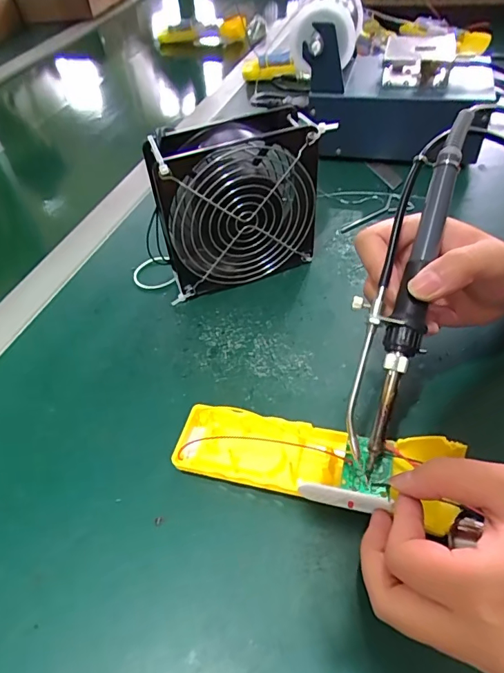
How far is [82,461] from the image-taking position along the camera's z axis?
0.960 feet

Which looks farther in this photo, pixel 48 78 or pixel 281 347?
pixel 48 78

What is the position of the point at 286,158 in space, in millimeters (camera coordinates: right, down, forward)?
(25, -128, 324)

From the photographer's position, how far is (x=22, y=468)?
0.946 ft

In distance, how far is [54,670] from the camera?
8.68 inches

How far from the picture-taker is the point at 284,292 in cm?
37.9

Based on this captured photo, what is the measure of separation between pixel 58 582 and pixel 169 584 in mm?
62

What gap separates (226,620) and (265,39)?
32.12 inches

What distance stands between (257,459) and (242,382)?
0.218 feet

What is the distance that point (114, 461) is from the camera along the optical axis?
0.958 feet

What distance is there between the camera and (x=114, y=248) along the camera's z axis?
1.414 ft

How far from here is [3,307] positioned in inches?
15.17

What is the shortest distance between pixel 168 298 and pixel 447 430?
9.26 inches

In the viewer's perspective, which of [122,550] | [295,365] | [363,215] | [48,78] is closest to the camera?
[122,550]

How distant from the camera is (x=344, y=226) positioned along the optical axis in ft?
1.404

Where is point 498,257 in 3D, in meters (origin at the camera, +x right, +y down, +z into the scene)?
(0.131, -0.042, 0.240)

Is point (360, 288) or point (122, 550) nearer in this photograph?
point (122, 550)

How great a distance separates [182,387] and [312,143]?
196 millimetres

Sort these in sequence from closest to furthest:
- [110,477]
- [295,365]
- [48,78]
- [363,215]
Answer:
1. [110,477]
2. [295,365]
3. [363,215]
4. [48,78]

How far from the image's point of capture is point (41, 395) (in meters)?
0.323

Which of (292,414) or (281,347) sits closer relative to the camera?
(292,414)

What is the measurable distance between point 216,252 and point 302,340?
0.315 ft

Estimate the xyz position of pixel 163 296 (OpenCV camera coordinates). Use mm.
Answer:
(-76, -34, 385)
